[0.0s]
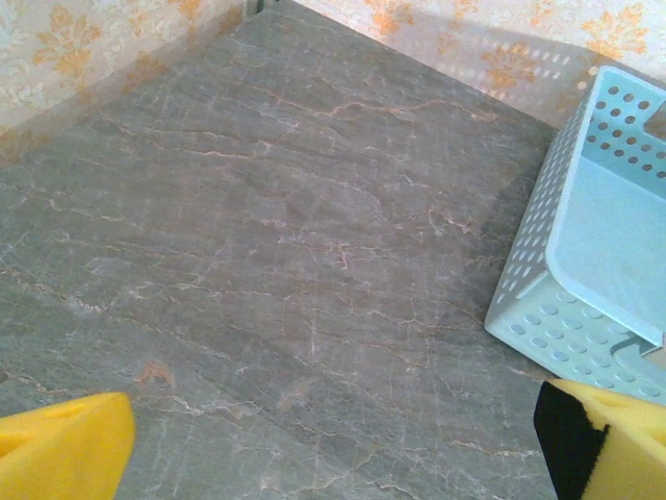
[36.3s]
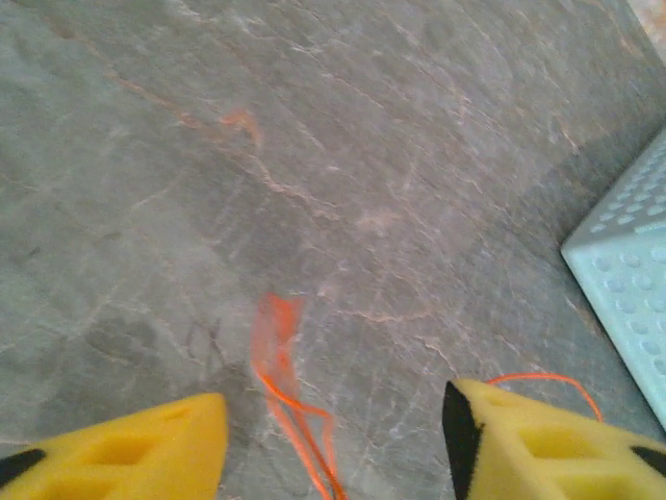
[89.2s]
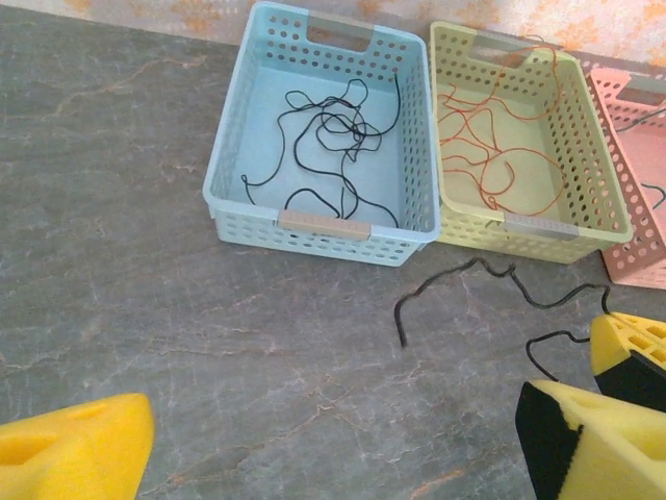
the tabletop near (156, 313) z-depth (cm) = 37
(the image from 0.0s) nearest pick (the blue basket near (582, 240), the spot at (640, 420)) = spot at (640, 420)
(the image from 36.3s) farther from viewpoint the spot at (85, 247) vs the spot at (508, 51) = spot at (508, 51)
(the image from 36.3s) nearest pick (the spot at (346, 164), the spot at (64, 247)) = spot at (64, 247)
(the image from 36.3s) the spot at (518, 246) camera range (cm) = 24
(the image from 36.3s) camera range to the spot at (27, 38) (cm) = 15
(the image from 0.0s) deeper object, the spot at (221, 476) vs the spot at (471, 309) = spot at (471, 309)
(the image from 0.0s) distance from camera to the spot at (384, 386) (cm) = 24
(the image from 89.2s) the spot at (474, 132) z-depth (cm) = 55
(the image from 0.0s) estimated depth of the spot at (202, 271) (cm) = 26
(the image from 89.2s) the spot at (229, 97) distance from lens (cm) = 39
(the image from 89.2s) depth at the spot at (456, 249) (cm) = 46
